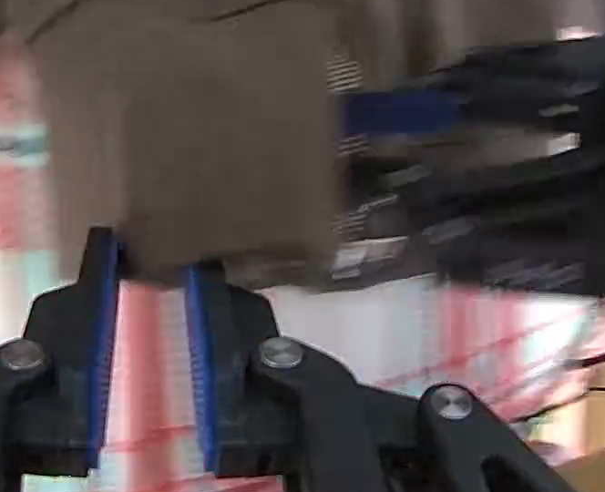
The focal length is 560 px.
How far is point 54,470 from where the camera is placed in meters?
0.071

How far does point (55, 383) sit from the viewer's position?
77mm

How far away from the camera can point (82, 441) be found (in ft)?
0.230

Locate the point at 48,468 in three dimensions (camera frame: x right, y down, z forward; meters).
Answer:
(-0.034, 0.034, 0.071)

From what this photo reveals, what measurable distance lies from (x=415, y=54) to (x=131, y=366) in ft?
0.640

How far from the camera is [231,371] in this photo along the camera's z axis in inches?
3.36

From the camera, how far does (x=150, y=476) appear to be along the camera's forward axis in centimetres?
21.8

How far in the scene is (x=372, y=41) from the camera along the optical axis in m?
0.255

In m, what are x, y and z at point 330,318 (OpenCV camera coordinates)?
(0.014, 0.036, 0.276)

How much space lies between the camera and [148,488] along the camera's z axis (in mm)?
218

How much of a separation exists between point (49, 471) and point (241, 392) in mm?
30

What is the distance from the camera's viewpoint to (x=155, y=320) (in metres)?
0.220

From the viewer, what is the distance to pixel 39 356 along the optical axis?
0.075 metres

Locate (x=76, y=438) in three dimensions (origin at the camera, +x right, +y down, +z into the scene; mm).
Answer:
(-29, 28, 70)
